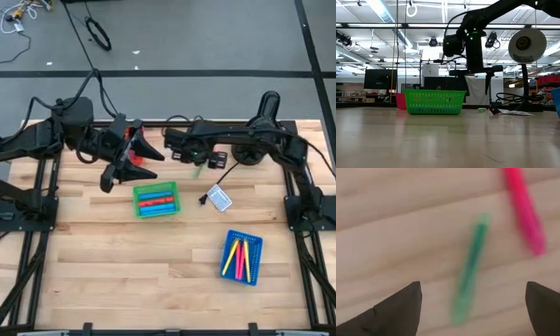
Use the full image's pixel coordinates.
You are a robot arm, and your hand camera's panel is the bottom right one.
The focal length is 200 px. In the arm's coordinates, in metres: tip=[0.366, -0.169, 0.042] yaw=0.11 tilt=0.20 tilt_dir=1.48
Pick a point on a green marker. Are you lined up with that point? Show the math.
Green marker: at (470, 270)
Where the gripper would land: (466, 269)
Error right in the picture ~ 0.003 m
Error up in the picture ~ 0.000 m
Picture right, in the arm's axes = (cos(yaw), sin(yaw)) = (cos(0.11), sin(0.11)) = (0.994, 0.110)
Picture up, in the arm's axes = (-sin(yaw), cos(yaw)) = (-0.110, 0.994)
Move = error right * picture right + error up * picture up = 0.003 * (0.994, 0.110) + 0.000 * (-0.110, 0.994) = (0.003, 0.000) m
Target = tip + move = (0.366, -0.169) + (0.003, 0.000) = (0.369, -0.169) m
Distance to move = sqrt(0.003**2 + 0.000**2) = 0.003 m
Lined up (within 0.02 m)? 0.003 < 0.02, so yes
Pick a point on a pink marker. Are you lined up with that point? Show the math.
Pink marker: at (521, 199)
Where the gripper would land: (466, 269)
Error right in the picture ~ 0.040 m
Error up in the picture ~ 0.054 m
Picture right, in the arm's axes = (cos(yaw), sin(yaw)) = (cos(0.11), sin(0.11)) = (0.994, 0.110)
Picture up, in the arm's axes = (-sin(yaw), cos(yaw)) = (-0.110, 0.994)
Move = error right * picture right + error up * picture up = 0.040 * (0.994, 0.110) + 0.054 * (-0.110, 0.994) = (0.034, 0.058) m
Target = tip + move = (0.366, -0.169) + (0.034, 0.058) = (0.400, -0.111) m
Distance to move = sqrt(0.034**2 + 0.058**2) = 0.067 m
Lined up (within 0.02 m)? 0.067 >= 0.02, so no
